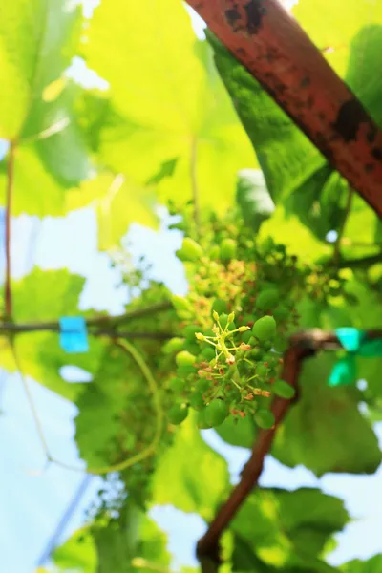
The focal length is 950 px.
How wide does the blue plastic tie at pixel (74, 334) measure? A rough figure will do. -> 3 cm
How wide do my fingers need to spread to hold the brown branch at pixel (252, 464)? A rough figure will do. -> 1 cm
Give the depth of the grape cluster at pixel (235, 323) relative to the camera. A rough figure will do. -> 42 cm
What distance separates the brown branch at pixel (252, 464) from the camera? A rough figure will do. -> 65 cm
